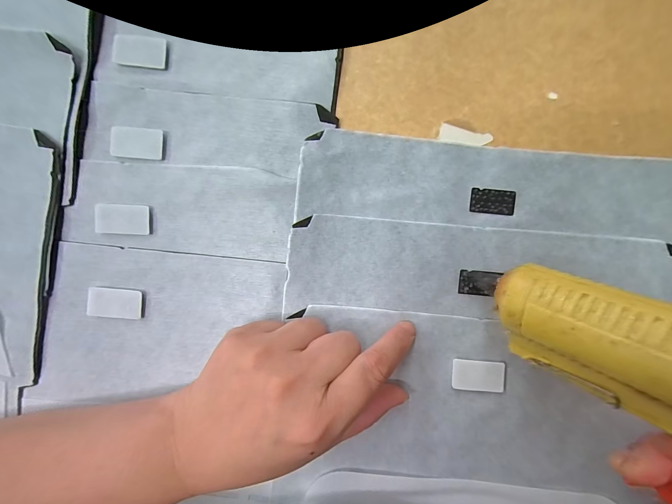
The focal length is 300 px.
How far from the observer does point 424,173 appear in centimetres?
19.6

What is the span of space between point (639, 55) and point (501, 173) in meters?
0.12

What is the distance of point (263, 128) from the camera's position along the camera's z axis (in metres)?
0.19

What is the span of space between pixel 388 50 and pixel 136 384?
0.907 ft

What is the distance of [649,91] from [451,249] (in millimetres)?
168

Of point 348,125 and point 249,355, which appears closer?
point 249,355

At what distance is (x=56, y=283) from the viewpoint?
190mm

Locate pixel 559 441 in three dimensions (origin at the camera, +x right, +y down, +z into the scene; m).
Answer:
(0.144, 0.122, 0.191)

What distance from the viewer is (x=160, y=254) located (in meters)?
0.19

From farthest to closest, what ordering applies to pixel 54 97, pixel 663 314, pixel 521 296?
pixel 54 97
pixel 521 296
pixel 663 314

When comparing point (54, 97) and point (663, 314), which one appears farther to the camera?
point (54, 97)

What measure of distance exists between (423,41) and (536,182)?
12.0 centimetres

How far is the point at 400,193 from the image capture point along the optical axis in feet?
0.65

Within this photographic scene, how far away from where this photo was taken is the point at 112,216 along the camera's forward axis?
19.1 centimetres

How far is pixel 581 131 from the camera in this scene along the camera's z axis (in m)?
0.20

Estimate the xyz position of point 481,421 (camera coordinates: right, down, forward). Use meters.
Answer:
(0.094, 0.110, 0.192)

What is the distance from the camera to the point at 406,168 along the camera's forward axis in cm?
19.6

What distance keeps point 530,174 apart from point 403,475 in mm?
213

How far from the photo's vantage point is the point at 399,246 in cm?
19.7

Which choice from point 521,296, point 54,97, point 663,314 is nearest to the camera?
point 663,314

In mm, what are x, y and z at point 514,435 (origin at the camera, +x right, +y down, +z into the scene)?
(115, 118, 190)

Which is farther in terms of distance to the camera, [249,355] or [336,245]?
[336,245]

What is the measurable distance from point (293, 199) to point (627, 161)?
0.717 ft
